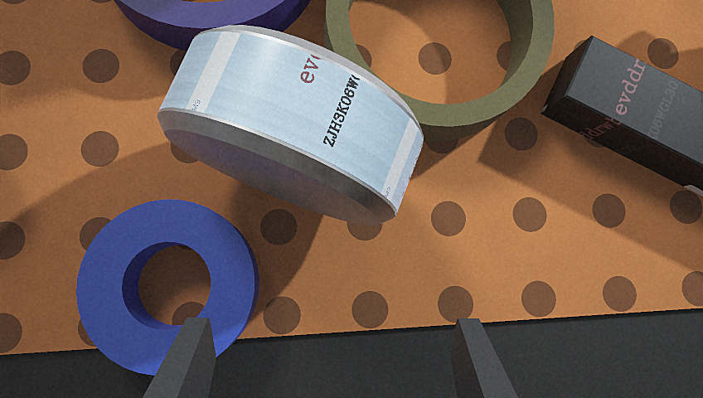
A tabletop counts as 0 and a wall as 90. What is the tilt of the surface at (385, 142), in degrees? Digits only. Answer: 41
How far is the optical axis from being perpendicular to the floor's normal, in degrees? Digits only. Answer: 80
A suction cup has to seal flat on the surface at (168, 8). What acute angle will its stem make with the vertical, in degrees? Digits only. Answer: 0
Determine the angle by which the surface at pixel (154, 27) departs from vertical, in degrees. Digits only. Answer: 0
